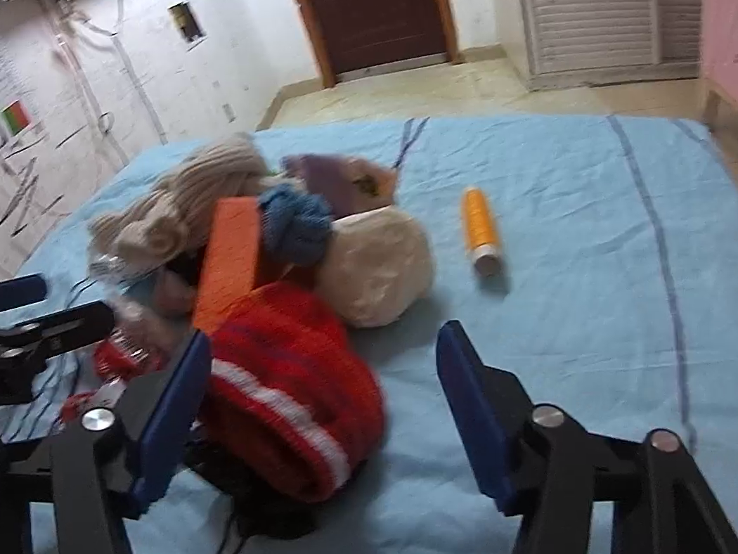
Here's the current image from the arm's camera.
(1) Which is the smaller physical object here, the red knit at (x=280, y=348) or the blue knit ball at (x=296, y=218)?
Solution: the blue knit ball
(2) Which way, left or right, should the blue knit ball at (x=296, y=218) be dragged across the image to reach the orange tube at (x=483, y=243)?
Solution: right
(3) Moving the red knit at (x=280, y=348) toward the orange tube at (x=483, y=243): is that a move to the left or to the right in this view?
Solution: right
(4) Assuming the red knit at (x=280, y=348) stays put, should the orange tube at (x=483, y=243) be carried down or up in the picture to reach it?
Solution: down
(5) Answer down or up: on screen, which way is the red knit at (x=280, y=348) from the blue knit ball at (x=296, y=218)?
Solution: down
